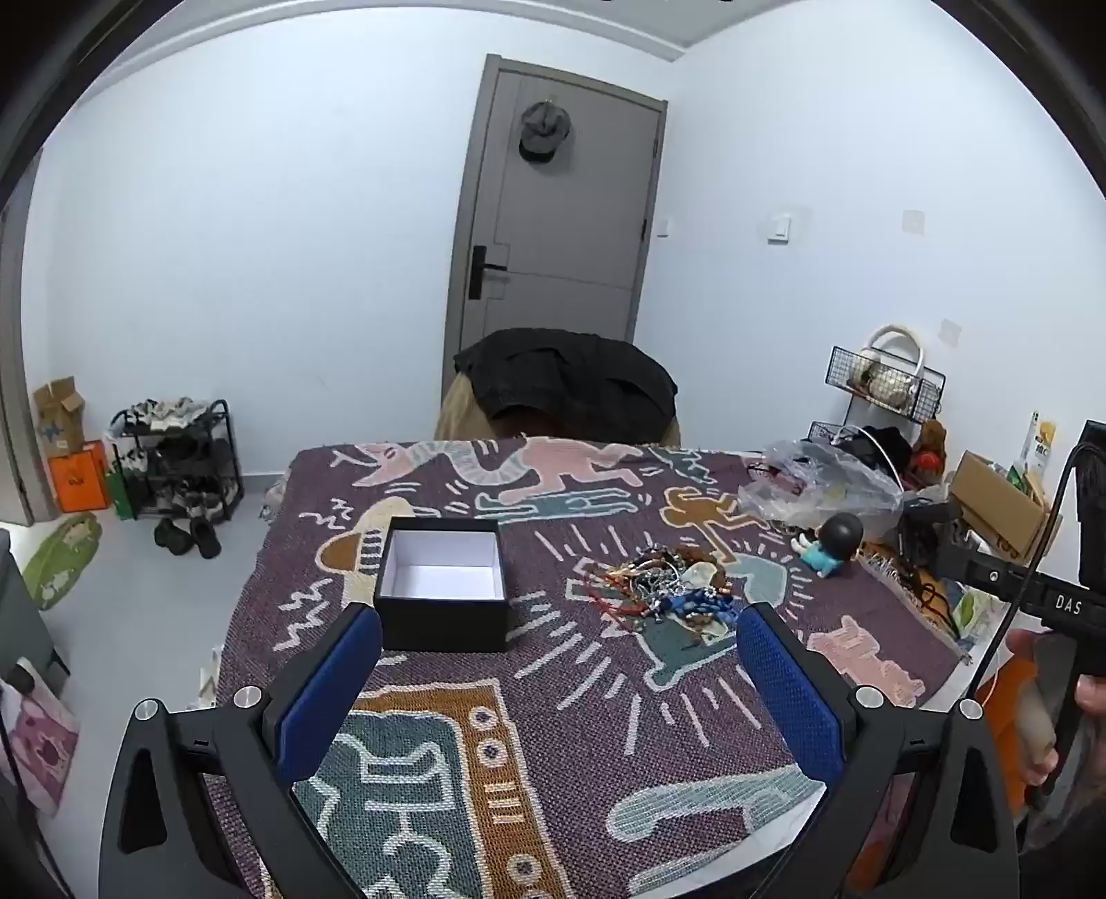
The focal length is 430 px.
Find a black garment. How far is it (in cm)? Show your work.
Pixel: (601, 388)
Edge pixels: (455, 366), (673, 400)
Span in the image = sqrt((673 - 455)^2 + (400 - 366)^2) = 221 px
True span: about 48.2 cm
Distance from the camera = focal length * true span / span in the image = 430 * 48.2 / 221 = 93.8 cm
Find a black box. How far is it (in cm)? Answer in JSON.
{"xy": [447, 588], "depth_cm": 38.8}
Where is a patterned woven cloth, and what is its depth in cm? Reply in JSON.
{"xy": [589, 760], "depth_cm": 25.0}
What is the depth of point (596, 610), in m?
0.391
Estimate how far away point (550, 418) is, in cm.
85.9
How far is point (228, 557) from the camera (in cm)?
128.0
